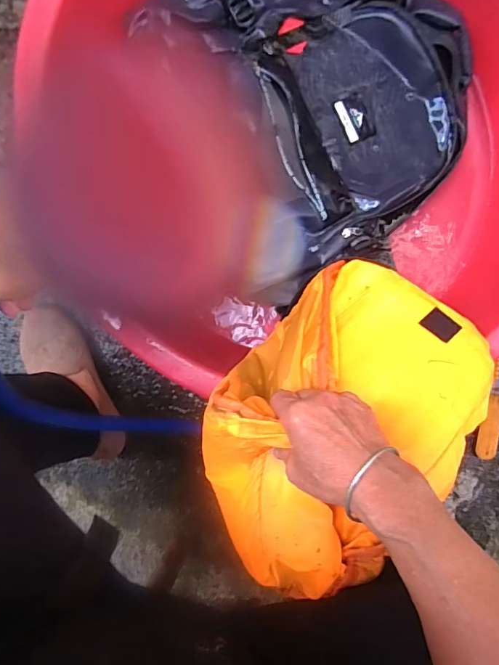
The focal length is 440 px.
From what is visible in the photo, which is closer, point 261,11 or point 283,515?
point 283,515

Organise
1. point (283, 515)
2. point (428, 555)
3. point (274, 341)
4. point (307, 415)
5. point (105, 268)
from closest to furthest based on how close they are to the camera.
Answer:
point (428, 555) → point (307, 415) → point (283, 515) → point (274, 341) → point (105, 268)

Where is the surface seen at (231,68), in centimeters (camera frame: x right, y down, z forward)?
(-1.9, -33.1, 61.3)

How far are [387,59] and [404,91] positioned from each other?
1.81 inches

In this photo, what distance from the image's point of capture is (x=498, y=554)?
0.673 meters

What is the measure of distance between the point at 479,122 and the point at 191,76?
420 millimetres

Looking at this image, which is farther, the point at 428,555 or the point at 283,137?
the point at 283,137

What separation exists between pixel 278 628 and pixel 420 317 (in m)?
0.371

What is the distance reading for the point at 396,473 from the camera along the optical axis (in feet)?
0.973

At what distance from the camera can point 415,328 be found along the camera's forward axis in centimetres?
49.4

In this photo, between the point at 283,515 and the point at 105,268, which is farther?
the point at 105,268

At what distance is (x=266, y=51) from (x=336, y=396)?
0.522 m

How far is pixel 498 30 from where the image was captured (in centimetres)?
61.0

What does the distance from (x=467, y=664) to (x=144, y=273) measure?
552 millimetres

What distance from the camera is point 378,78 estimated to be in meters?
0.643

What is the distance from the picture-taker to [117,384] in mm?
700

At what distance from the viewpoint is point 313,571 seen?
0.414 metres

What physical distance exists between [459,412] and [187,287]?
1.297ft

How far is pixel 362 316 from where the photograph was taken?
52.2 cm

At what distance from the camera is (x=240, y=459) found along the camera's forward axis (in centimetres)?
41.1

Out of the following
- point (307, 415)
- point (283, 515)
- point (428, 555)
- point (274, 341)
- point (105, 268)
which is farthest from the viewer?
point (105, 268)

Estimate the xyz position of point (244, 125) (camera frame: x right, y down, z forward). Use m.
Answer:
(-0.002, -0.261, 0.610)

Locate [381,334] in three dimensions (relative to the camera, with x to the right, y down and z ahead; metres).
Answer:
(0.155, 0.007, 0.504)
